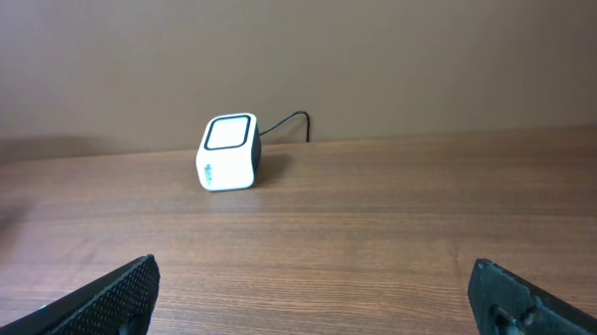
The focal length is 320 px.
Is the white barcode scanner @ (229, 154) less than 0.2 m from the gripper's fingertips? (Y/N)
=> N.
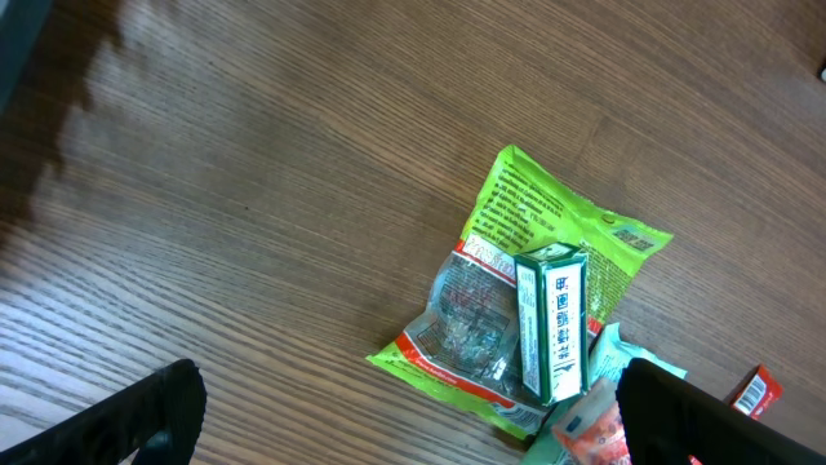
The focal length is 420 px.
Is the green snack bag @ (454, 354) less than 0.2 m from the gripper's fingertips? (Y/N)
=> Y.
